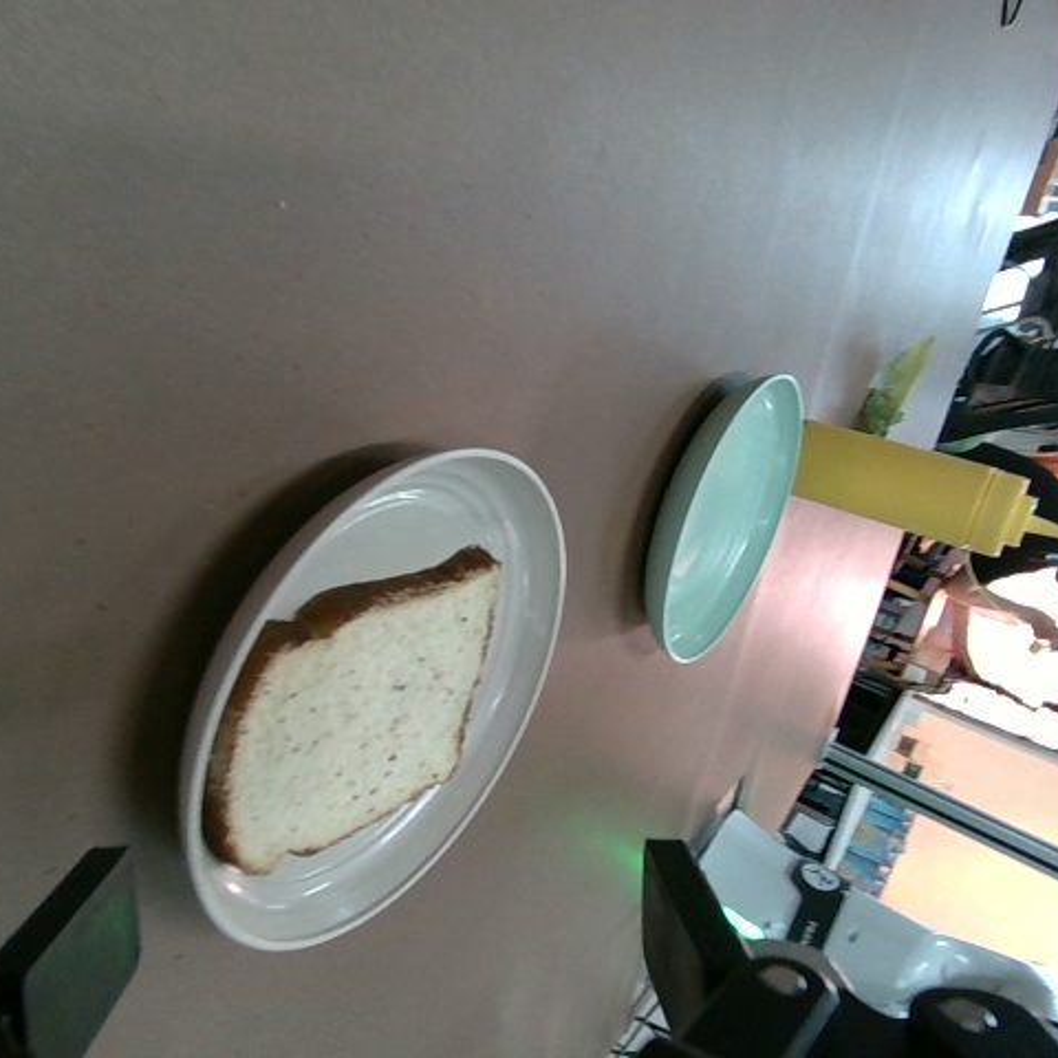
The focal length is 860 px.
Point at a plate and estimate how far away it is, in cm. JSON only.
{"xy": [435, 505], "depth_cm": 32.3}
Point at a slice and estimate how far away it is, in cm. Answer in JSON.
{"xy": [342, 721], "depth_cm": 30.2}
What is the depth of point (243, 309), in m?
0.233
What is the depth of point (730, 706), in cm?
83.6
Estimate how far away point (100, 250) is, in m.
0.196
